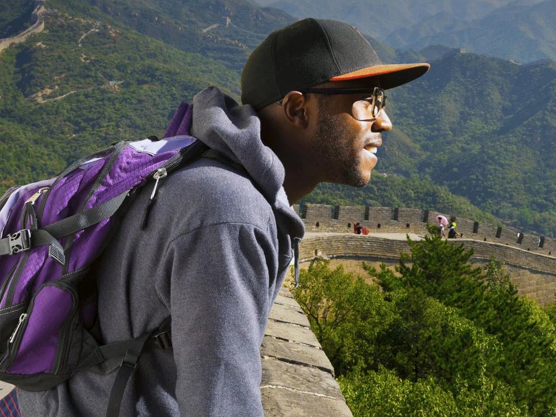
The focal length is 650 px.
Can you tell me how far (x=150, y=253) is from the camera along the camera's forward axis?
1231 mm

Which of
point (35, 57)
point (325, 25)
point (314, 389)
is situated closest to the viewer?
point (325, 25)

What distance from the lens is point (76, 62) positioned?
8053 centimetres

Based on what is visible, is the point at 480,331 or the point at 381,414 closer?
the point at 381,414

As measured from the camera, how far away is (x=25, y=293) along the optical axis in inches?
51.8

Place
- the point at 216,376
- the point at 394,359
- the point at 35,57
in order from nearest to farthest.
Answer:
the point at 216,376 → the point at 394,359 → the point at 35,57

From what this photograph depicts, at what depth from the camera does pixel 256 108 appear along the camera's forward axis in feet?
4.86

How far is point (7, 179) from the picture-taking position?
5950 cm

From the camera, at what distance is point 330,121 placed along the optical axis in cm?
142

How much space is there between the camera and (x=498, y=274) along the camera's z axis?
50.8ft

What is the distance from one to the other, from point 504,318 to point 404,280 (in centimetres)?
171

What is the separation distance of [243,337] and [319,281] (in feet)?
24.6

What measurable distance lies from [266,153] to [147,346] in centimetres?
45

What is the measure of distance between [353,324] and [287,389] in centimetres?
522

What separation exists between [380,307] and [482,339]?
132 cm

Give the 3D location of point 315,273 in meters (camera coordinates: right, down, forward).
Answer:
(0.51, 0.87, 8.68)

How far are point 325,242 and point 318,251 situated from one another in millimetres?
356

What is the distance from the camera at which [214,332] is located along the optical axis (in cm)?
112

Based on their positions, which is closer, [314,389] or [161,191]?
[161,191]

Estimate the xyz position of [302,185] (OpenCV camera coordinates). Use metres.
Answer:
(0.06, -0.05, 1.51)

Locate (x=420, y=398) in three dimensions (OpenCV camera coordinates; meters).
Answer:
(1.10, 1.47, 4.91)

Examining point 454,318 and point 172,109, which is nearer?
point 454,318

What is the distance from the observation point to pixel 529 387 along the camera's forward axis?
23.5ft
